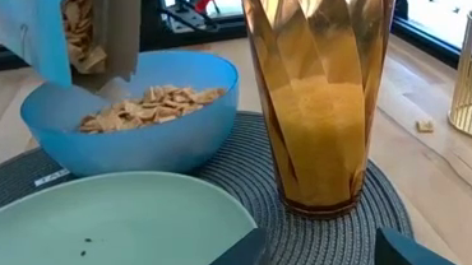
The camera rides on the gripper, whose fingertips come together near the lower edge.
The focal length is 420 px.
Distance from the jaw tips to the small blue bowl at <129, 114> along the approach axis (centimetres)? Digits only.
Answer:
27.3
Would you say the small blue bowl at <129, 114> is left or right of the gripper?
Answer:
left
